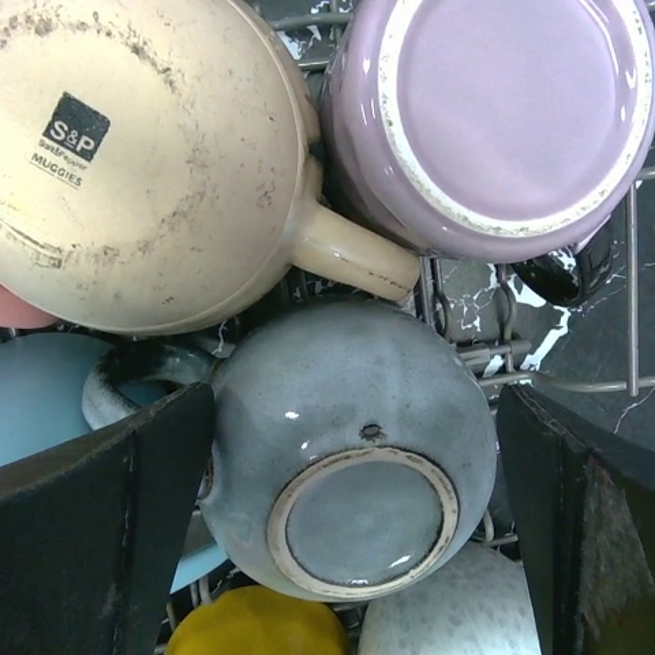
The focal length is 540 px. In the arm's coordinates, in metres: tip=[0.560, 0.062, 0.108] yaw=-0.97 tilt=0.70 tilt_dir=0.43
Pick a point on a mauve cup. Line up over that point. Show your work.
Mauve cup: pixel (487, 133)
Spot straight below the gripper: (358, 392)
Offset right in the picture: about 0.031 m
Offset up in the picture: about 0.068 m
Picture right, in the arm's axes = (cos(yaw), sin(yaw)) = (cos(-0.97), sin(-0.97)) = (0.565, -0.825)
Picture up, in the arm's axes = (-sin(yaw), cos(yaw)) = (0.825, 0.565)
Move = offset right * picture right + offset up * picture up = 0.031 * (0.565, -0.825) + 0.068 * (0.825, 0.565) = (0.074, 0.013) m
Goal = tip + move = (0.560, 0.062) + (0.074, 0.013) = (0.634, 0.075) m
Length of the move = sqrt(0.074^2 + 0.013^2) = 0.075 m
Lined up before moving (within 0.02 m)? 0.075 >= 0.02, so no
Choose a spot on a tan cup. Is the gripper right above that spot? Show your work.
Tan cup: pixel (135, 176)
Spot straight below the gripper: (358, 392)
Offset right in the picture: about -0.050 m
Offset up in the picture: about 0.056 m
Picture right, in the arm's axes = (cos(yaw), sin(yaw)) = (cos(-0.97), sin(-0.97)) = (0.565, -0.825)
Picture up, in the arm's axes = (-sin(yaw), cos(yaw)) = (0.825, 0.565)
Move = offset right * picture right + offset up * picture up = -0.050 * (0.565, -0.825) + 0.056 * (0.825, 0.565) = (0.018, 0.073) m
Goal = tip + move = (0.560, 0.062) + (0.018, 0.073) = (0.578, 0.135) m
Length of the move = sqrt(0.018^2 + 0.073^2) = 0.075 m
Lined up (within 0.02 m)? 0.075 >= 0.02, so no
